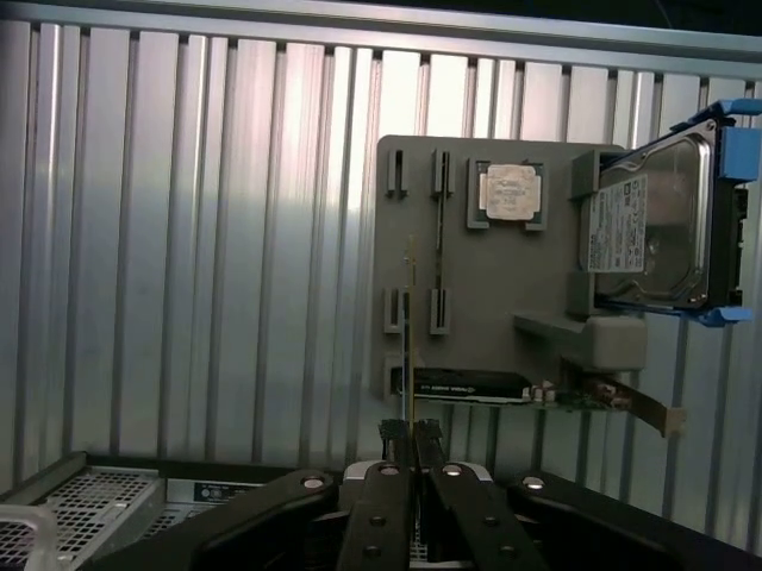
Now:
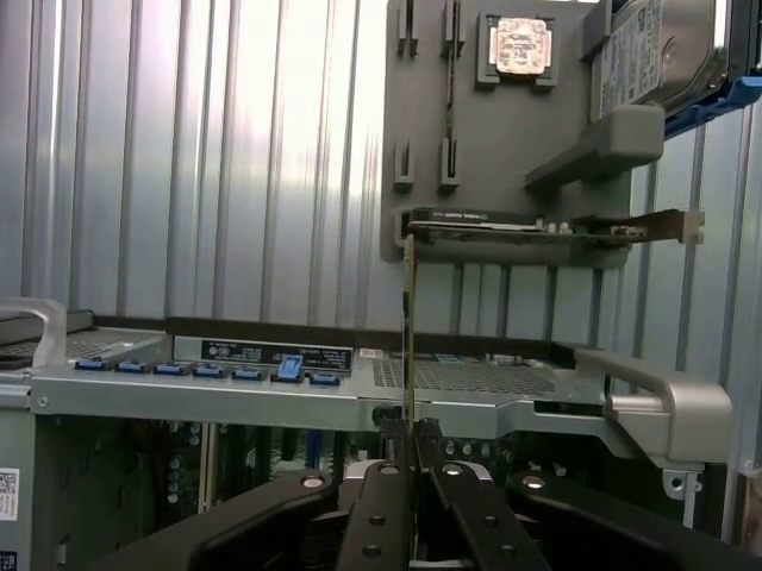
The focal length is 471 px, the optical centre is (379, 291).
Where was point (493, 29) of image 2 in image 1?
[483, 175]
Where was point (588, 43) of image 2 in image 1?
[577, 189]
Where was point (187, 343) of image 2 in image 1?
[180, 485]
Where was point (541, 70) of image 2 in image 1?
[530, 216]
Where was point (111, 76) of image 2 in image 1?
[103, 217]
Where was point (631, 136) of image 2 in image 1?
[613, 351]
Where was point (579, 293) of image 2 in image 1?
[567, 427]
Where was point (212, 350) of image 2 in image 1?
[204, 492]
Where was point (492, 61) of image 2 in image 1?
[482, 206]
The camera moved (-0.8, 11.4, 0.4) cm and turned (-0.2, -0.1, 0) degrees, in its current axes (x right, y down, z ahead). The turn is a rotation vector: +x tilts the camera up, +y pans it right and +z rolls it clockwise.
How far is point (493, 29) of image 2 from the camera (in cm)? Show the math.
Same point in image 1: (483, 175)
Lens distortion: small
Without the rotation = (483, 175) rotated by (0.2, 0.1, 0) degrees = (484, 173)
Shift in y = 173 - 29 = 144 px
Pixels from centre = 173 - 291 = -118 px
Depth = (focal length * move down - pixels from centre * move ahead) / shift = (471 * 11.4 - (-118) * 0.4) / 144 = (5369.4 - (-47.2)) / 144 = 5416.6 / 144 = 37.6 cm
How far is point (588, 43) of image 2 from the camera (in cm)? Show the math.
Same point in image 1: (577, 189)
Lens distortion: small
Without the rotation = (577, 189) rotated by (0.2, 0.1, 0) degrees = (578, 187)
Shift in y = 187 - 43 = 144 px
Pixels from centre = 187 - 291 = -104 px
Depth = (focal length * move down - pixels from centre * move ahead) / shift = (471 * 11.4 - (-104) * 0.4) / 144 = (5369.4 - (-41.6)) / 144 = 5411 / 144 = 37.6 cm
